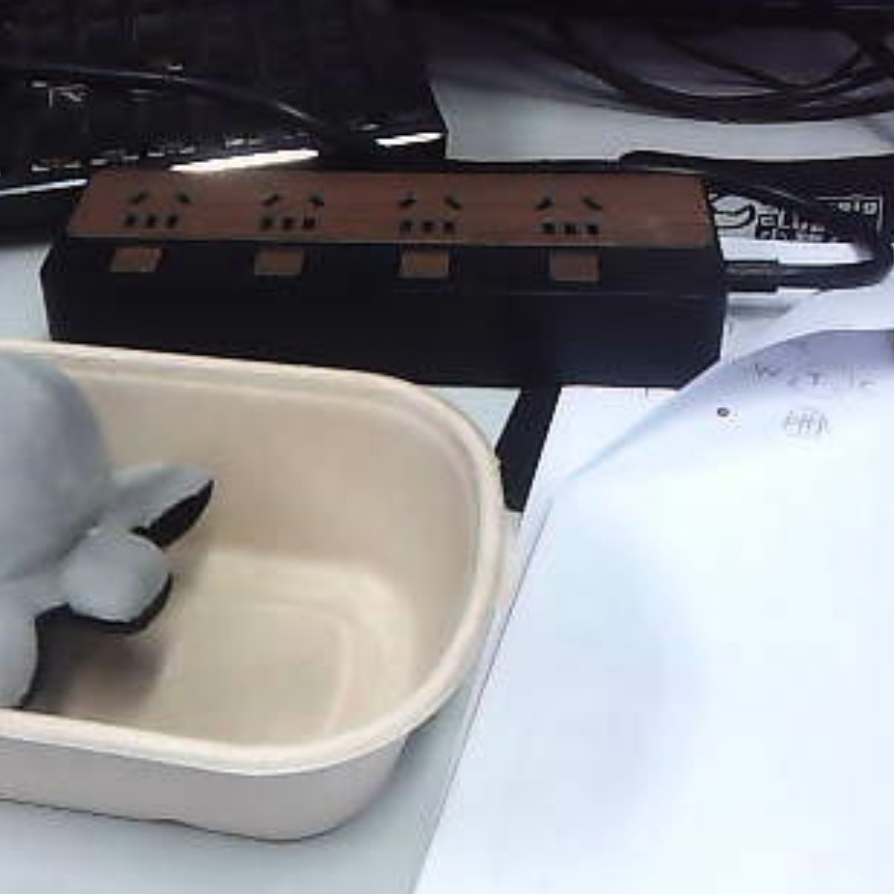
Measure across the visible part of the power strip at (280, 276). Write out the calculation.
Physical size ≈ 19.2 cm
Edge pixels: (41, 276), (721, 276)
Size in the image = 721 - 41 = 680 px
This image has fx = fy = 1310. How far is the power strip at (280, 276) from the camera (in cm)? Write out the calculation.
Depth = focal length × physical size / size in the image = 1310 × 19.2 / 680 = 37.0 cm
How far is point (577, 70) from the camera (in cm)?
54.7
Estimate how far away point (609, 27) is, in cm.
56.9
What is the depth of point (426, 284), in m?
0.37
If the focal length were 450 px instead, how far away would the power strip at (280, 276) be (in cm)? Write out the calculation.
Depth = focal length × physical size / size in the image = 450 × 19.2 / 680 = 12.7 cm
